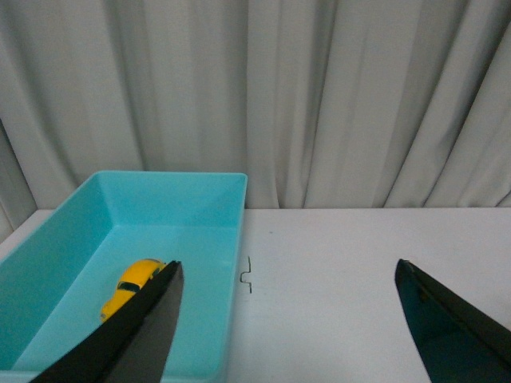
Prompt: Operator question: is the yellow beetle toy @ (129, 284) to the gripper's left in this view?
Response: Yes.

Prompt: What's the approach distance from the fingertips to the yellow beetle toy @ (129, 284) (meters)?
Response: ~0.197 m.

